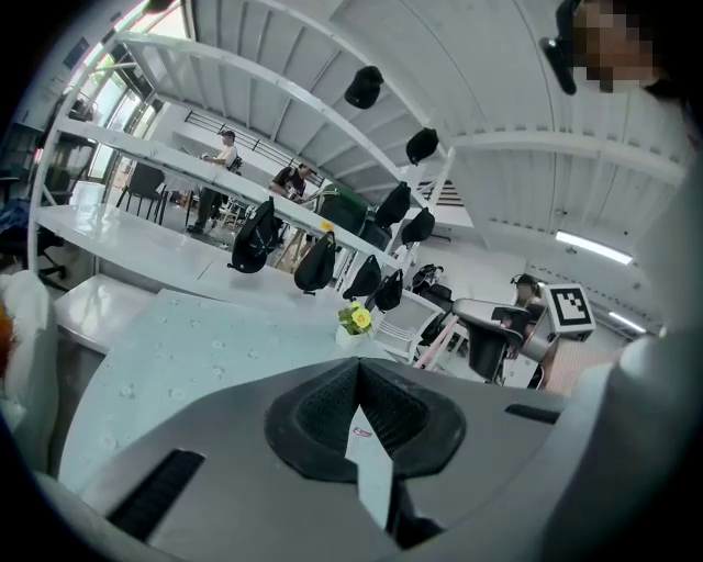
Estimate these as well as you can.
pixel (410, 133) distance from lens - 85.5 cm
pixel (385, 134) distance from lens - 97.3 cm
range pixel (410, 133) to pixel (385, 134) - 20.9 cm
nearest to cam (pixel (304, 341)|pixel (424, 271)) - pixel (304, 341)
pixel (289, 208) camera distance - 55.6 cm
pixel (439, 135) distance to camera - 142.7 cm
